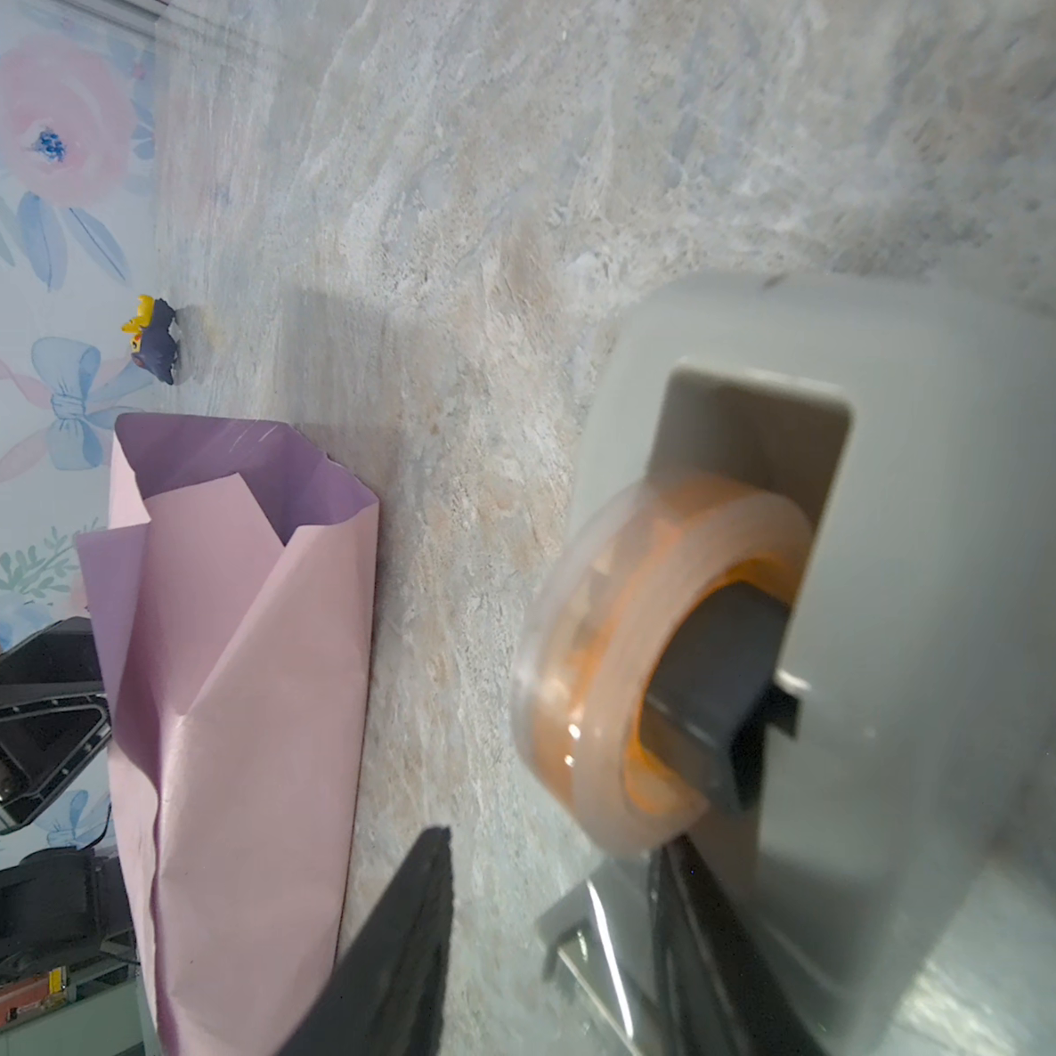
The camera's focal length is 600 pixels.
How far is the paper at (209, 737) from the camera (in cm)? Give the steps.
Physical span ~ 9.2 cm
Edges: (114, 731), (361, 747)
Span in pixels = sqrt((361 - 114)**2 + (747 - 731)**2) = 248 px
Distance from the camera = focal length * physical span / span in pixels = 600 * 9.2 / 248 = 22.3 cm
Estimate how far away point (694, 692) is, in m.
0.066
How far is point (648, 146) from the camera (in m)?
0.136
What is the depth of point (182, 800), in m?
0.209
